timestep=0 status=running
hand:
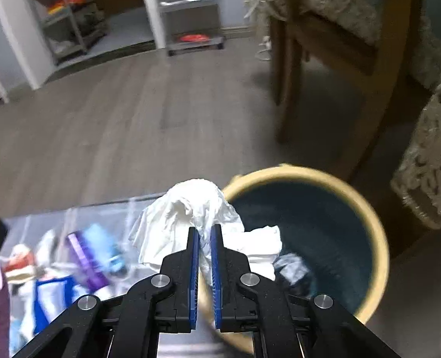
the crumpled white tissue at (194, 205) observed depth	11.6cm
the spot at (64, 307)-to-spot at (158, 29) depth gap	106.4cm
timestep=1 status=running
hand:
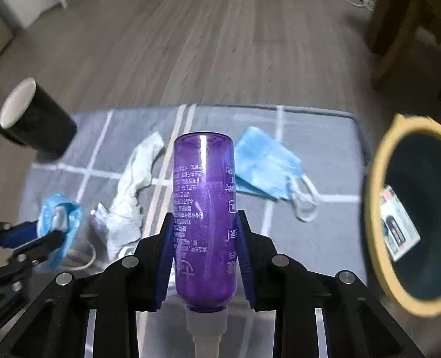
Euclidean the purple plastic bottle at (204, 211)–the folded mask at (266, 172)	14.3cm
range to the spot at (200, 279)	9.6cm
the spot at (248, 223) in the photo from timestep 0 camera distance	38.3cm
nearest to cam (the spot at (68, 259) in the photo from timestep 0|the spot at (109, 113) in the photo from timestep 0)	the spot at (68, 259) in the photo from timestep 0
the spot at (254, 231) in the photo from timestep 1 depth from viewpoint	23.2cm
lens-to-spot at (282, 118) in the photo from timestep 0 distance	66.6cm
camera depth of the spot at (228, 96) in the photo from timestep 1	57.3cm
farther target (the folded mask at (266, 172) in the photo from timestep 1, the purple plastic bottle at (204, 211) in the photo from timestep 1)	the folded mask
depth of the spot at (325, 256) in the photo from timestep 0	40.5cm
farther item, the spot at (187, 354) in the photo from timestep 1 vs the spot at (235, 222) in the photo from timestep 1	the spot at (187, 354) in the photo from timestep 1
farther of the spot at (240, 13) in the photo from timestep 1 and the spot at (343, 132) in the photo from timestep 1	the spot at (240, 13) in the photo from timestep 1
